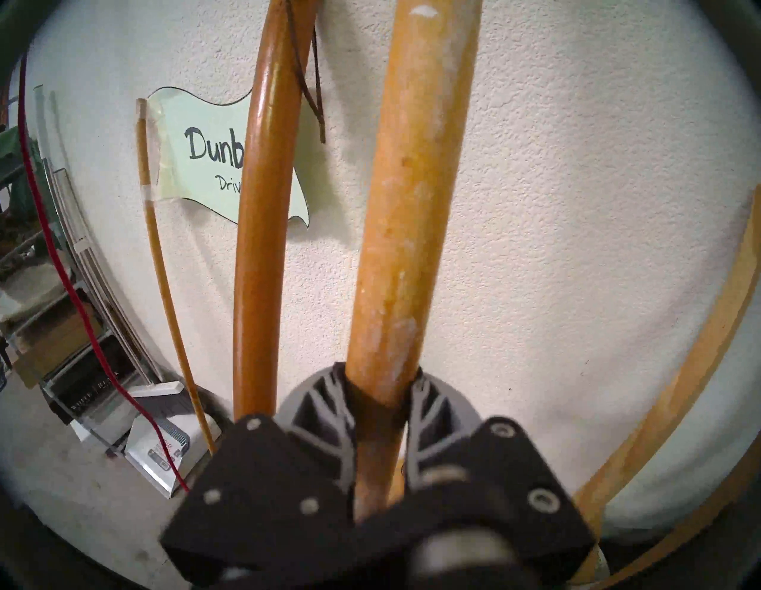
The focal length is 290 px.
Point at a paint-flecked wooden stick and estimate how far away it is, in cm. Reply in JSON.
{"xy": [434, 44], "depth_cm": 6.1}
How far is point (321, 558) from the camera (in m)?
0.040
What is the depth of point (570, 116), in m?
0.160
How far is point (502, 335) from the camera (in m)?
0.272
